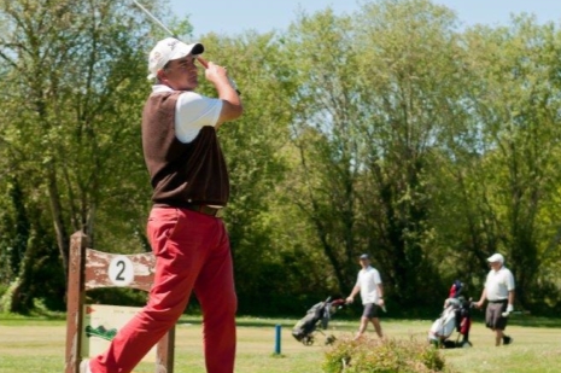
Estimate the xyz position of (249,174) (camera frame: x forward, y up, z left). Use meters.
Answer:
(56.70, 0.51, 1.33)

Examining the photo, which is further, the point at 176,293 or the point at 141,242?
the point at 141,242

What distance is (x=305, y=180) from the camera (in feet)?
203

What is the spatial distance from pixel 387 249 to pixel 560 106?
11.0m

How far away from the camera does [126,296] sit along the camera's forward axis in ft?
166

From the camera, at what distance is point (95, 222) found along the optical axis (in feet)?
159

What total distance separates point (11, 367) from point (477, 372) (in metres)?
7.15

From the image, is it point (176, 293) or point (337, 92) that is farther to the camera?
point (337, 92)

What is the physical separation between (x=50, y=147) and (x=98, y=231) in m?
7.17

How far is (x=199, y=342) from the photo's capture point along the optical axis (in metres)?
29.2

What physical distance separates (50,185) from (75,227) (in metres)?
2.09

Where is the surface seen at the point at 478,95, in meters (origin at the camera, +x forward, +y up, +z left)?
(61.82, 4.17, -9.11)

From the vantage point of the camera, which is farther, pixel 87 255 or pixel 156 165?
pixel 87 255

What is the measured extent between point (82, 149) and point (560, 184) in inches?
1205

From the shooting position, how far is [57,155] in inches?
1702

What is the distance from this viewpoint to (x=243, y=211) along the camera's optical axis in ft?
188

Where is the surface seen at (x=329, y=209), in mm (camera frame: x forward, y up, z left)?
(62237, -1066, -2299)

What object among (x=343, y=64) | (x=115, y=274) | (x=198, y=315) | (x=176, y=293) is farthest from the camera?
(x=343, y=64)

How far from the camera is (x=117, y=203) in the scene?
47099 mm

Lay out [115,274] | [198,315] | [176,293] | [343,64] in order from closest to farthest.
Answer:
[176,293] < [115,274] < [198,315] < [343,64]

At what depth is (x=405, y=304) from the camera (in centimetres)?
5993

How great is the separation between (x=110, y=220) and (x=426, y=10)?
1856 cm

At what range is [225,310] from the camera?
949 centimetres
